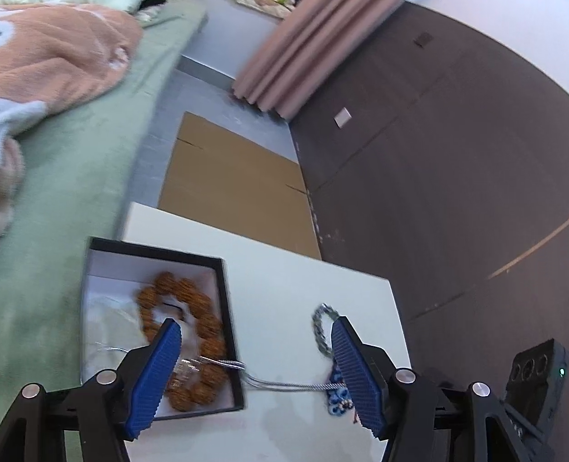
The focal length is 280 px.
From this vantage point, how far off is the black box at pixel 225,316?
19.1 centimeters
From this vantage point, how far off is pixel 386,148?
105.9 centimeters
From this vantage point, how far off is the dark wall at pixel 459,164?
77.9 centimeters
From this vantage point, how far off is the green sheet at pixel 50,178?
20.2 centimeters
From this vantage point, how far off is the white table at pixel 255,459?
18.4 centimeters
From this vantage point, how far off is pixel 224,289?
20.1 centimeters
